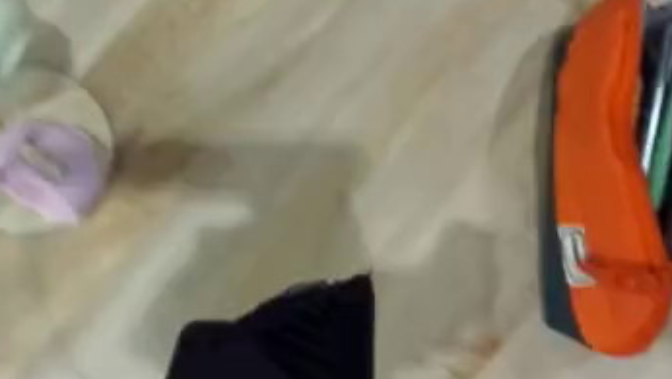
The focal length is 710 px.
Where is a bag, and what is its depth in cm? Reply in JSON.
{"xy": [618, 238], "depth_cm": 40.8}
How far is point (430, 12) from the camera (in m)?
0.470
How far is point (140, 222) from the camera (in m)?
0.442
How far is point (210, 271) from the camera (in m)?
0.448
